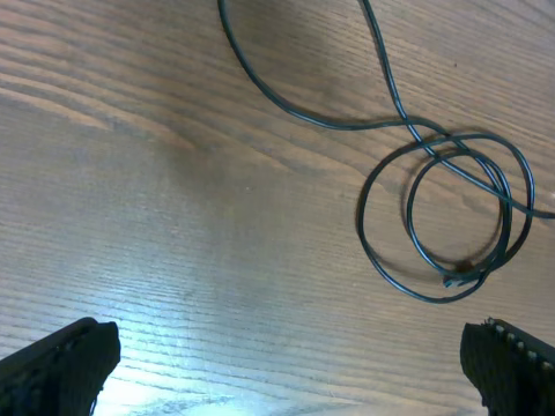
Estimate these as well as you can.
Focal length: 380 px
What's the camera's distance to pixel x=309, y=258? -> 30.3 cm
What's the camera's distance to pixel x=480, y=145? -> 34.2 cm
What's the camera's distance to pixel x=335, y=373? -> 30.6 cm
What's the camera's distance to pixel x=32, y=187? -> 26.1 cm
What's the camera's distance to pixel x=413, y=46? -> 32.9 cm
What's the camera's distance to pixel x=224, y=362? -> 28.7 cm
